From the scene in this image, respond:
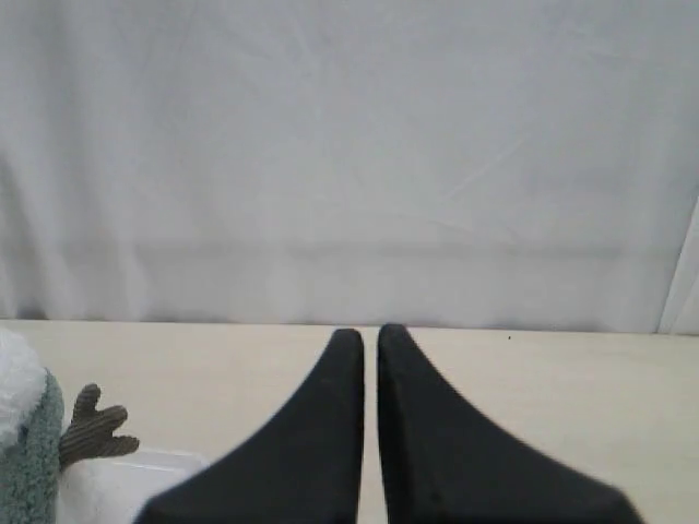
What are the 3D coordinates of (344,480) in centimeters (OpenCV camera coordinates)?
(0.0, 2.7, 6.0)

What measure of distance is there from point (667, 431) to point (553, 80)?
0.40m

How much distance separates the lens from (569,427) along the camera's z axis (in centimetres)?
54.7

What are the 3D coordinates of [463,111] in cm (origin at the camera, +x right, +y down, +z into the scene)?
(14.2, -15.9, 66.8)

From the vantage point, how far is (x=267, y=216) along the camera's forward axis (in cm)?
72.6

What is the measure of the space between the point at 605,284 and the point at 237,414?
50.3 cm

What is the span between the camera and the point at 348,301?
756 millimetres

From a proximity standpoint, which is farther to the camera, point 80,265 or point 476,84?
point 80,265

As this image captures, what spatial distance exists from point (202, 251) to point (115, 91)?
0.23 metres

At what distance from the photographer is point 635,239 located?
70.4 centimetres

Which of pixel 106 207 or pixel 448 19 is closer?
pixel 448 19

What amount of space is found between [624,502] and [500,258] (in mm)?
695

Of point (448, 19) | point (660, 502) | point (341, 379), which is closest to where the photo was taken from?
point (341, 379)

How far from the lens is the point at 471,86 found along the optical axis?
25.93 inches

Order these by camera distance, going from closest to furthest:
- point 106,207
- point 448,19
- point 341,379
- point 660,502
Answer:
point 341,379, point 660,502, point 448,19, point 106,207

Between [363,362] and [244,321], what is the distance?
2.293 feet

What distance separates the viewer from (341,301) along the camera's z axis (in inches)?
29.78

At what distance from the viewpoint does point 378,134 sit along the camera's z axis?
0.68 m

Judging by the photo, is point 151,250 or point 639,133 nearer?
point 639,133

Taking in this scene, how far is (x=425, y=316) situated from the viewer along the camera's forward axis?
2.484 feet

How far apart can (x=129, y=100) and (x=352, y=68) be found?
0.29 m

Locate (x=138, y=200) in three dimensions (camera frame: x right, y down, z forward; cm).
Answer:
(-28.6, -5.4, 73.4)

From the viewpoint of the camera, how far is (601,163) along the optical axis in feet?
2.22
